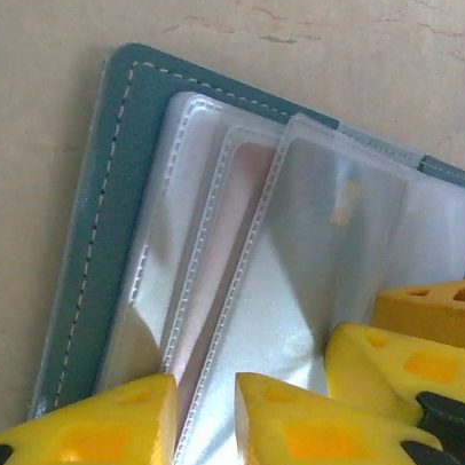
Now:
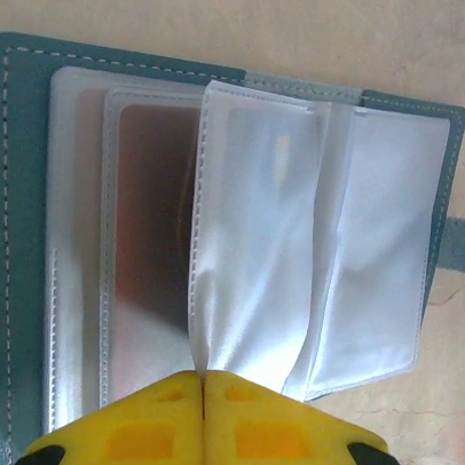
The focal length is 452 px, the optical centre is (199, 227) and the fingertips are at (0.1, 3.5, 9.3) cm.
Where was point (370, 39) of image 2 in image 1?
[425, 106]
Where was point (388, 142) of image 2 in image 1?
[437, 209]
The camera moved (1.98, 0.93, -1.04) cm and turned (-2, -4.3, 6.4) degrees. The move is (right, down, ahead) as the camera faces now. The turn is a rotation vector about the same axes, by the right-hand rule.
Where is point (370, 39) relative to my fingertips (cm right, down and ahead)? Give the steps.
Same point in image 1: (425, 106)
Lens distortion: small
Without the rotation = (425, 106) rotated by (2, 4.3, -6.4) degrees = (455, 56)
Disparity in x = 455 - 370 = 85 px
Pixels from centre = 455 - 199 = 256 px
Depth = (focal length * move right - pixels from centre * move ahead) / disparity = (452 * 1.98 - 256 * (-1.04)) / 85 = (894.96 - (-266.24)) / 85 = 1161.2 / 85 = 13.7 cm
Right of the camera = (x - centre x) * depth / focal length = (370 - 199) * 13.7 / 452 = 5.2 cm
Down from the camera = (y - centre y) * depth / focal length = (39 - 227) * 13.7 / 452 = -5.7 cm
Offset = (right, down, depth) - fingertips = (5.2, -5.7, 13.7) - (0.1, 3.5, 9.3) = (5.1, -9.2, 4.4) cm
Would closing now pinch that exact spot? no
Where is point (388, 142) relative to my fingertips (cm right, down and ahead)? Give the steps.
Same point in image 1: (437, 209)
Lens distortion: small
Without the rotation = (437, 209) rotated by (2, 4.3, -6.4) degrees = (478, 162)
Disparity in x = 478 - 388 = 90 px
Pixels from centre = 478 - 199 = 279 px
Depth = (focal length * move right - pixels from centre * move ahead) / disparity = (452 * 1.98 - 279 * (-1.04)) / 90 = (894.96 - (-290.16)) / 90 = 1185.12 / 90 = 13.2 cm
Right of the camera = (x - centre x) * depth / focal length = (388 - 199) * 13.2 / 452 = 5.5 cm
Down from the camera = (y - centre y) * depth / focal length = (142 - 227) * 13.2 / 452 = -2.5 cm
Offset = (right, down, depth) - fingertips = (5.5, -2.5, 13.2) - (0.1, 3.5, 9.3) = (5.4, -6.0, 3.9) cm
Would closing now pinch that exact spot? no
